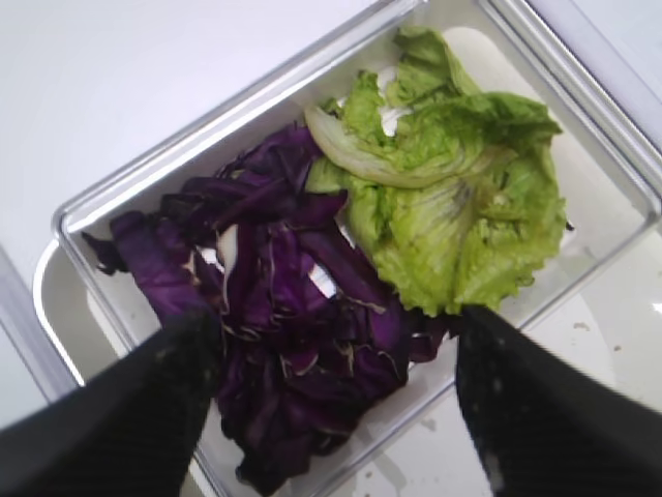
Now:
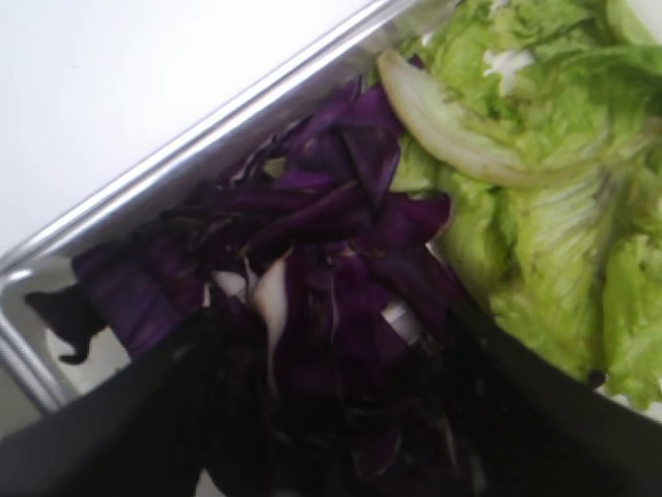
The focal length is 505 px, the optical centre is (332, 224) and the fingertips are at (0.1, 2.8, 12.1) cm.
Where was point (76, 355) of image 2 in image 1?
[106, 269]
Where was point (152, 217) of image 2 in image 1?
[158, 197]
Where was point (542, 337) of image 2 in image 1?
[408, 281]
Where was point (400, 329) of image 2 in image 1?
[322, 287]
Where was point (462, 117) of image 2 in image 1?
[357, 143]
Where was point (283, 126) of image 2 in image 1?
[244, 150]
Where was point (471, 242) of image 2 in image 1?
[364, 223]
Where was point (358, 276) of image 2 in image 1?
[289, 243]
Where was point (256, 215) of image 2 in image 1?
[221, 197]
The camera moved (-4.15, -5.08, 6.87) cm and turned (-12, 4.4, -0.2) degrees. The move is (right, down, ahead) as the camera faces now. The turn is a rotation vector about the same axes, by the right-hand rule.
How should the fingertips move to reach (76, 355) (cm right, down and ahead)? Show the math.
Match in image 1: (106, 269)
Lens distortion: small
Corrected for the turn = (106, 269) rotated by (12, -4.4, 0.2) degrees = (57, 162)
Parallax in y = 162 - 355 = -193 px
Pixels from centre = 162 - 224 = -62 px
Depth = (focal length * move down - pixels from centre * move ahead) / parallax = (505 * (-5.08) - (-62) * 6.87) / (-193) = (-2565.4 - (-425.94)) / (-193) = -2139.46 / (-193) = 11.1 cm
Right of the camera = (x - centre x) * depth / focal length = (76 - 332) * 11.1 / 505 = -5.6 cm
Down from the camera = (y - centre y) * depth / focal length = (355 - 224) * 11.1 / 505 = 2.9 cm
Offset = (right, down, depth) - fingertips = (-5.6, 2.9, 11.1) - (0.1, 2.8, 12.1) = (-5.7, 0.1, -1.0) cm
Between the fingers? no
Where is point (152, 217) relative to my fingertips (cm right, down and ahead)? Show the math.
Match in image 1: (158, 197)
Lens distortion: small
Corrected for the turn = (158, 197) rotated by (12, -4.4, 0.2) degrees = (107, 85)
Parallax in y = 85 - 217 = -132 px
Pixels from centre = 85 - 224 = -139 px
Depth = (focal length * move down - pixels from centre * move ahead) / parallax = (505 * (-5.08) - (-139) * 6.87) / (-132) = (-2565.4 - (-954.93)) / (-132) = -1610.47 / (-132) = 12.2 cm
Right of the camera = (x - centre x) * depth / focal length = (152 - 332) * 12.2 / 505 = -4.3 cm
Down from the camera = (y - centre y) * depth / focal length = (217 - 224) * 12.2 / 505 = -0.2 cm
Offset = (right, down, depth) - fingertips = (-4.3, -0.2, 12.2) - (0.1, 2.8, 12.1) = (-4.4, -3.0, 0.1) cm
Between the fingers? no
